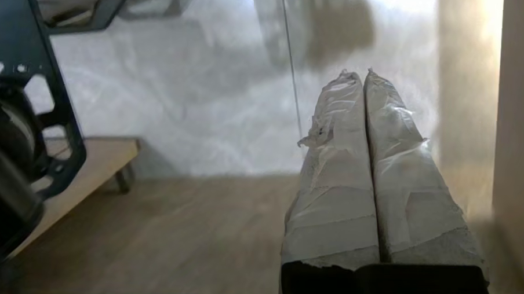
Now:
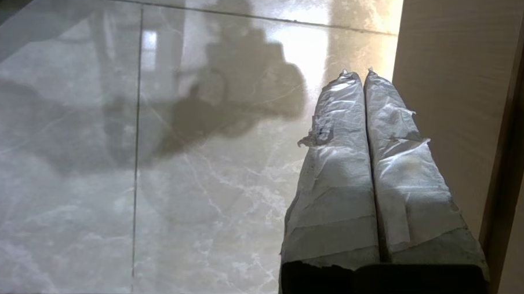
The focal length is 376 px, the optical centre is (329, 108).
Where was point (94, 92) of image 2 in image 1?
[253, 17]
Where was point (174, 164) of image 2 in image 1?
[320, 65]
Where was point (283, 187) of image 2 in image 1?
[412, 72]
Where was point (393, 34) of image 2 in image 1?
out of view
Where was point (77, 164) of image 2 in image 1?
[251, 75]
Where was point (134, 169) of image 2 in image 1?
[292, 74]
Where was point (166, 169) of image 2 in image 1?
[315, 70]
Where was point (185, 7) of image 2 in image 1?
out of view
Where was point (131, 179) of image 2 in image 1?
[291, 82]
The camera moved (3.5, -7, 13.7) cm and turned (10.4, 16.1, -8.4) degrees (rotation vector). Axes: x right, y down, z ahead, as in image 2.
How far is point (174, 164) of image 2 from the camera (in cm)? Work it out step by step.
Match in image 1: (320, 65)
Lens distortion: small
Corrected for the turn = (320, 65) rotated by (-10.4, -16.1, 8.4) degrees = (213, 124)
Disparity in y = 124 - 164 = -40 px
Pixels from centre = 124 - 108 = 16 px
Depth = (focal length * move down - pixels from centre * move ahead) / disparity = (376 * (-7) - 16 * 13.7) / (-40) = (-2632 - 219.2) / (-40) = -2851.2 / (-40) = 71.3 cm
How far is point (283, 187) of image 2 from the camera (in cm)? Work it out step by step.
Match in image 1: (412, 72)
Lens distortion: small
Corrected for the turn = (412, 72) rotated by (-10.4, -16.1, 8.4) degrees = (304, 145)
Disparity in y = 145 - 187 = -42 px
Pixels from centre = 145 - 108 = 37 px
Depth = (focal length * move down - pixels from centre * move ahead) / disparity = (376 * (-7) - 37 * 13.7) / (-42) = (-2632 - 506.9) / (-42) = -3138.9 / (-42) = 74.7 cm
